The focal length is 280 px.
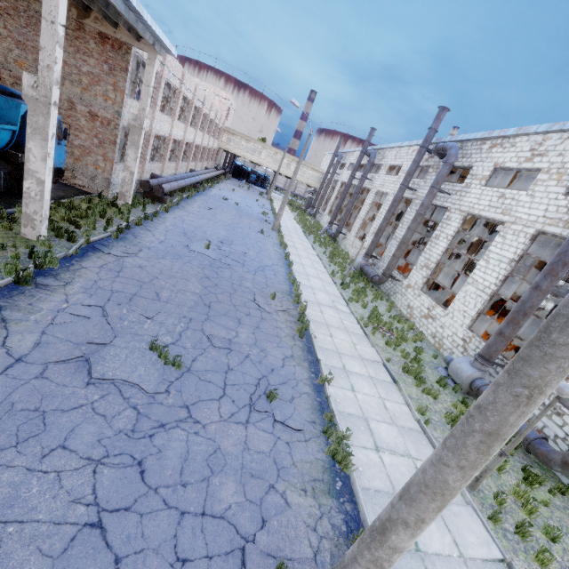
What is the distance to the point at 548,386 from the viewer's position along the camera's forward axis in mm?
2646

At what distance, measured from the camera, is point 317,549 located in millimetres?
4648

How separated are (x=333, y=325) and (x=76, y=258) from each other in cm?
1009

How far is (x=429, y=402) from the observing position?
10008 mm

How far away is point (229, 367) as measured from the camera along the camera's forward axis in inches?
304

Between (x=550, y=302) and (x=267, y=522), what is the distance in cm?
6384

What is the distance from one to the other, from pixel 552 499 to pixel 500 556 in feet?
12.8

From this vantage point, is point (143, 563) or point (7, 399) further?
point (7, 399)

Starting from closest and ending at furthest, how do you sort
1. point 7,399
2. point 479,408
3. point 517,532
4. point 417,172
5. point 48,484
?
point 479,408, point 48,484, point 7,399, point 517,532, point 417,172

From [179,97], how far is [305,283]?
18113 mm

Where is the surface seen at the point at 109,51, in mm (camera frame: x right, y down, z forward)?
(-8501, -11356, 13844)

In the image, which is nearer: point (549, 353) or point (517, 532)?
point (549, 353)

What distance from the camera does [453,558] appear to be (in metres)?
5.37

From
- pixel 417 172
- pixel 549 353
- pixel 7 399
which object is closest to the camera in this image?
pixel 549 353

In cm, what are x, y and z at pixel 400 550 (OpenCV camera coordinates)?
(146, 336, 359)

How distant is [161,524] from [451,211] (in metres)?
19.5

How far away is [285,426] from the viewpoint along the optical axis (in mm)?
6656

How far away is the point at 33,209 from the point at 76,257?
193 cm

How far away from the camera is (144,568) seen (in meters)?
3.71

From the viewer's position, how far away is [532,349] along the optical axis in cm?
271

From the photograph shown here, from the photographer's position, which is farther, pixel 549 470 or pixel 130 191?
pixel 130 191

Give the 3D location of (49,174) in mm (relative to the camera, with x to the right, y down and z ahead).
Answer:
(-7471, -3489, 9039)

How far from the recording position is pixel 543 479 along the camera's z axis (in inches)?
336
